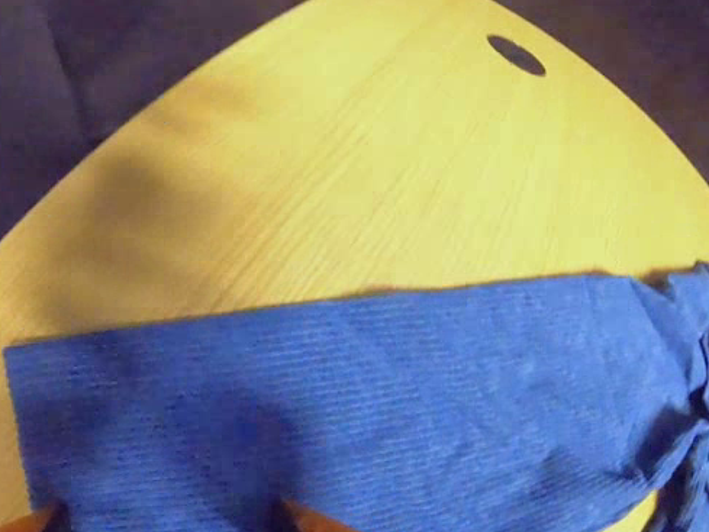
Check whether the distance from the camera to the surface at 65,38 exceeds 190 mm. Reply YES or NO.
YES
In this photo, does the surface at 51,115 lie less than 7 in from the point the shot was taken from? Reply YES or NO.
NO
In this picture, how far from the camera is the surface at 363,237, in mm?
220 mm from the camera.
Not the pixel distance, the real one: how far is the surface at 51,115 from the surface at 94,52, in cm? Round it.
About 9 cm.
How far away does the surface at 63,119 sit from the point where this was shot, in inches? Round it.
16 in, roughly.
